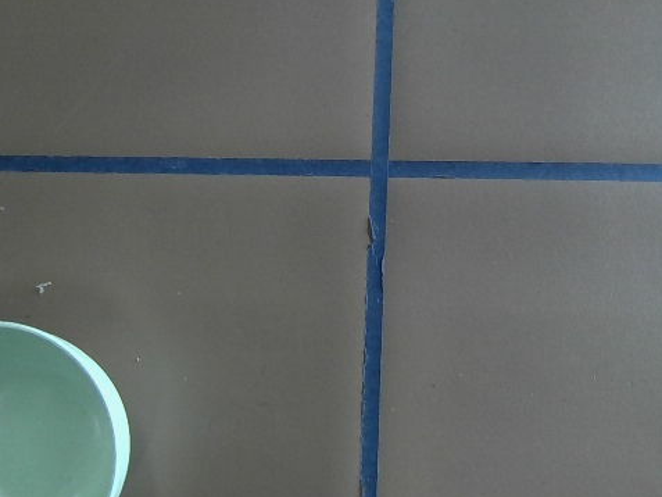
Looking through the camera, point 564,353 is about 13.9 inches away.
The depth at point 49,460 is 14.8 inches.
A string stretched from point 282,149 to point 217,496 would measure 8.1 inches.
From the lens, point 282,149 is about 15.2 inches away.
